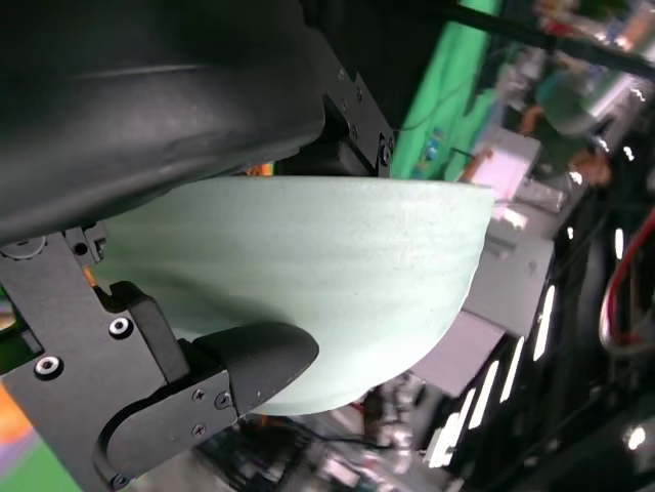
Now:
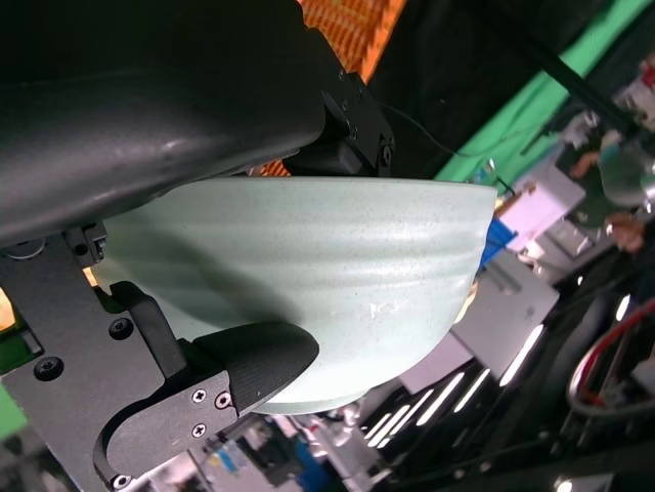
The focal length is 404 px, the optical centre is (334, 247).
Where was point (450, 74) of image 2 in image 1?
[370, 61]
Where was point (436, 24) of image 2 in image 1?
[340, 21]
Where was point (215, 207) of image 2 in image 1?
moved
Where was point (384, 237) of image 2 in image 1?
moved
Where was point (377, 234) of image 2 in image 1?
moved
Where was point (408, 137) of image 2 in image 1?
hidden
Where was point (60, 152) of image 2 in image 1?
on the gripper
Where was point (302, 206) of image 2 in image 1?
moved
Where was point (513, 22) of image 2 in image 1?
out of view
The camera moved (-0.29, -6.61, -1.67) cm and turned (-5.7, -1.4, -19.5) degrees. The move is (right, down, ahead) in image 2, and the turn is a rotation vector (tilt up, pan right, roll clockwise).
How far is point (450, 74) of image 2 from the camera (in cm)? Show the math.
In image 1: (370, 61)
Lens distortion: small
With the camera's turn undone = (370, 61) rotated by (5.7, 1.4, 19.5) degrees = (452, 36)
Shift in y = 36 - 74 = -38 px
Pixels from centre = 36 - 247 = -211 px
Depth = (focal length × move down - pixels from centre × move ahead) / shift = (404 × (-6.61) - (-211) × (-1.67)) / (-38) = (-2670.44 - 352.37) / (-38) = -3022.81 / (-38) = 79.5 cm
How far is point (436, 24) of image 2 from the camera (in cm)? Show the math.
In image 1: (340, 21)
Lens distortion: small
With the camera's turn undone = (340, 21) rotated by (5.7, 1.4, 19.5) degrees = (438, -17)
Shift in y = -17 - 24 = -41 px
Pixels from centre = -17 - 247 = -264 px
Depth = (focal length × move down - pixels from centre × move ahead) / shift = (404 × (-6.61) - (-264) × (-1.67)) / (-41) = (-2670.44 - 440.88) / (-41) = -3111.32 / (-41) = 75.9 cm
